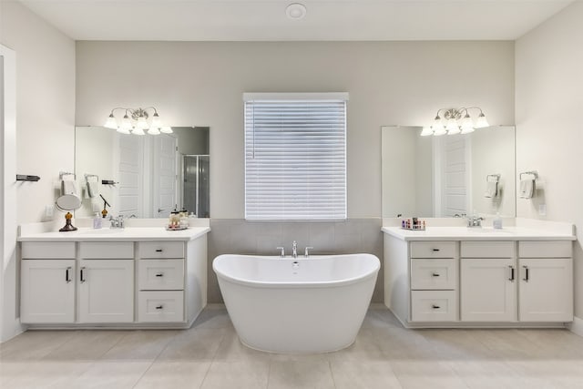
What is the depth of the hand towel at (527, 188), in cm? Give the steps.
Endpoints: (527, 179), (527, 198)
Physical span ≈ 17.3 cm
Span in pixels = 198 - 179 = 19 px
Focal length ≈ 310 px
Distance from the camera = focal length × physical span / span in pixels = 310 × 17.3 / 19 = 282.3 cm
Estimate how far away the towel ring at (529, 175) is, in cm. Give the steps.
Endpoints: (518, 176), (538, 176)
Physical span ≈ 18.1 cm
Span in pixels = 538 - 518 = 20 px
Distance from the camera = focal length × physical span / span in pixels = 310 × 18.1 / 20 = 280.6 cm
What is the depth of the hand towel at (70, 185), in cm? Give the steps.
Endpoints: (69, 172), (69, 194)
Physical span ≈ 19.9 cm
Span in pixels = 194 - 172 = 22 px
Distance from the camera = focal length × physical span / span in pixels = 310 × 19.9 / 22 = 280.4 cm
